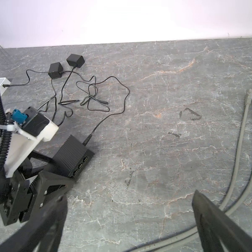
(1) Say whether the switch @ (76, 152) is less than 5 inches from the pincer tips. Answer yes or no.
Solution: No.
